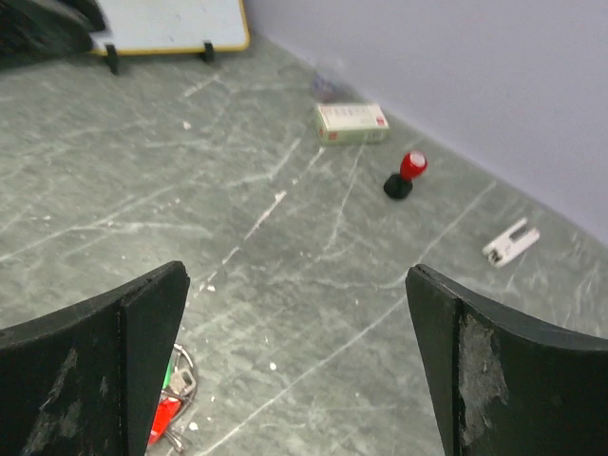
I need the distance between the fingertips and the red cap @ (414, 163). Give it in mm. Return JSON. -> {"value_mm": 411}
